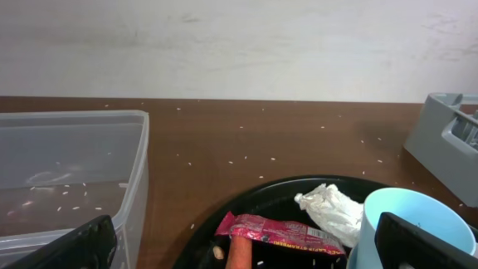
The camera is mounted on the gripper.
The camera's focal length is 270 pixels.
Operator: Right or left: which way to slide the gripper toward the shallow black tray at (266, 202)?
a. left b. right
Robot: b
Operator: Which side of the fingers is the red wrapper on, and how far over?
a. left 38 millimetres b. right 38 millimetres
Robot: b
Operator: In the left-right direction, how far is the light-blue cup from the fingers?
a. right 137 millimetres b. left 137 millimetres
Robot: a
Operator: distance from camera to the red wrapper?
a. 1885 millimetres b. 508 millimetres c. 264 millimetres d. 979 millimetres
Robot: c
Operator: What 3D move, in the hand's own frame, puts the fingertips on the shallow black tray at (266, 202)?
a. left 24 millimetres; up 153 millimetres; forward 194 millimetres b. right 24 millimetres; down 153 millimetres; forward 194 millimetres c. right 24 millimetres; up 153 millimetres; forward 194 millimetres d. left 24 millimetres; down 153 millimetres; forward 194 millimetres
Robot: b
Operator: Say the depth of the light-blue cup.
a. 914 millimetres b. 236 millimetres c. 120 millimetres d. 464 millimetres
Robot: b
